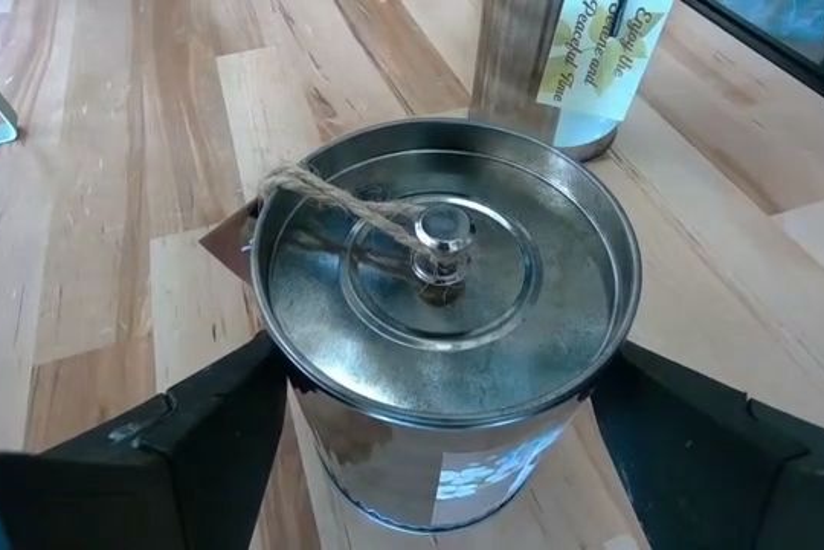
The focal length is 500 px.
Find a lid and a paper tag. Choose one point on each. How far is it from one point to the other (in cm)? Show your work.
Lid: pixel (461, 342), depth ≈ 9.0 cm
Paper tag: pixel (597, 61), depth ≈ 18.9 cm
Difference in the image plane ≈ 11.5 cm
Depth difference = 18.9 - 9.0 = 9.9 cm
Straight-line distance = √(difference in the image plane² + depth difference²) = √(11.5² + 9.9²) = 15.2 cm
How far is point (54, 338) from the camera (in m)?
0.192
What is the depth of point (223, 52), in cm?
31.8
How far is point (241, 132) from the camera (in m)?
0.267
